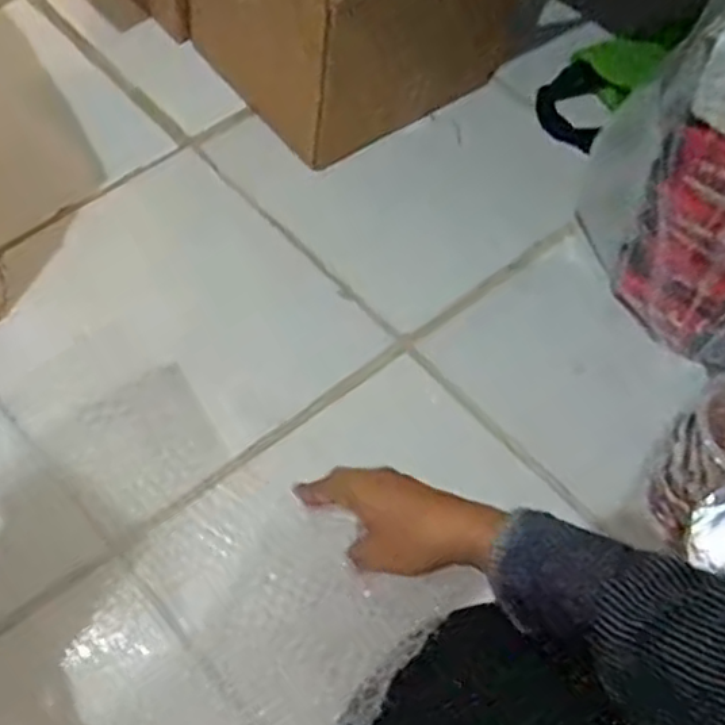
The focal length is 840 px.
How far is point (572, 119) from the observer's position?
0.933m

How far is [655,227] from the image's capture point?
704mm

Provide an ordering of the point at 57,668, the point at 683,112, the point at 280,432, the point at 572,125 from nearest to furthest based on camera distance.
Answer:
1. the point at 57,668
2. the point at 683,112
3. the point at 280,432
4. the point at 572,125

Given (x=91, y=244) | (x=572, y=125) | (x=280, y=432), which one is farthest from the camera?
(x=572, y=125)

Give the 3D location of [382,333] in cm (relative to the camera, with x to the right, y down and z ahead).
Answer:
(1.4, -2.2, 77.9)

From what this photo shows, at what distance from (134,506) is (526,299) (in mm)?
401

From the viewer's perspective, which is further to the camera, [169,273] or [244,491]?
[169,273]

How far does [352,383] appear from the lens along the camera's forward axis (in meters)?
0.728

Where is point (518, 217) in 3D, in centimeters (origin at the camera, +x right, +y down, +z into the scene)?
(15.4, -14.2, 92.0)

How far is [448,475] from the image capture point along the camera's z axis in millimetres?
697

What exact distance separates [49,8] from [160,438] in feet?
1.951

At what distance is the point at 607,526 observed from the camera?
0.678 m

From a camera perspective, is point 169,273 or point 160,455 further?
point 169,273

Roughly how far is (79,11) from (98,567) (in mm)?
678

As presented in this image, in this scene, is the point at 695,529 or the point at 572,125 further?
the point at 572,125

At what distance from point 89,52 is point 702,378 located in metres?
0.706

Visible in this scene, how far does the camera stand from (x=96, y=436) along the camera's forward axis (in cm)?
64.7

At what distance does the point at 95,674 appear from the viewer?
1.846 feet

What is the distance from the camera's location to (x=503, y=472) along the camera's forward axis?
2.287ft

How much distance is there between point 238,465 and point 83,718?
229mm

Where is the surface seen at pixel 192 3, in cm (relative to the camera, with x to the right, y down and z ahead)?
(-17.9, -36.1, 90.3)

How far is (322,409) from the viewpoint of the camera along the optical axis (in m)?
0.716

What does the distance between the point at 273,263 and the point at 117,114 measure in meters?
0.237
